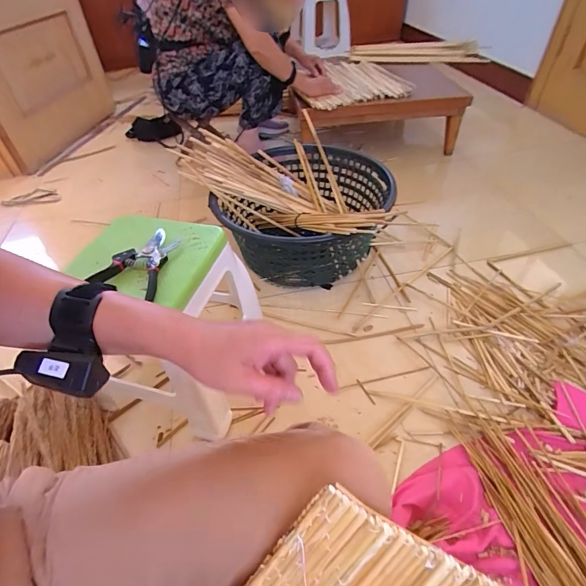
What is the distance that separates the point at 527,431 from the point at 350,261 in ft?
1.801

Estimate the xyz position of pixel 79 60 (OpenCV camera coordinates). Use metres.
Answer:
(-1.127, -1.229, 1.929)

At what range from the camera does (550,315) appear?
913 mm

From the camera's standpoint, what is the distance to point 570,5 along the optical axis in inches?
61.02

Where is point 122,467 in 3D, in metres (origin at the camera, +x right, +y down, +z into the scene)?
(-0.161, 0.165, 0.345)

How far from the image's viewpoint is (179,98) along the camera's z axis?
138.6 centimetres

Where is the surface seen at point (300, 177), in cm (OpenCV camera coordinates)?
(2.6, -38.8, 123.0)

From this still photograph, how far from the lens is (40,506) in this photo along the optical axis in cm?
32.0

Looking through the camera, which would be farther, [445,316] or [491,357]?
[445,316]

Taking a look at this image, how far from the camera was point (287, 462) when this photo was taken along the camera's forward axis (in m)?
0.307

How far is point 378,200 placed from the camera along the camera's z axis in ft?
3.684

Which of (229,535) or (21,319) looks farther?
(21,319)

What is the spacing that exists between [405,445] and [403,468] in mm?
44

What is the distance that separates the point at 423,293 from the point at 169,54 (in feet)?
4.014

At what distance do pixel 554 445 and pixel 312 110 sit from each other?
1.266m

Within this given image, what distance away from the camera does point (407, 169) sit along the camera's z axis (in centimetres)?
154.2

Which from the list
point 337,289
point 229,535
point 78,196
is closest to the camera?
point 229,535

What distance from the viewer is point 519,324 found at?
0.898 metres

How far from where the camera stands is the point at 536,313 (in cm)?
91.8

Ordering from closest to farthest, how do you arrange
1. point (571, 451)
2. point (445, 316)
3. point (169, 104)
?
point (571, 451) < point (445, 316) < point (169, 104)

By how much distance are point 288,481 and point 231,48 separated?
4.788 ft

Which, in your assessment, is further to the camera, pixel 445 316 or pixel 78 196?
pixel 78 196

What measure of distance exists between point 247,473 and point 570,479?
661mm
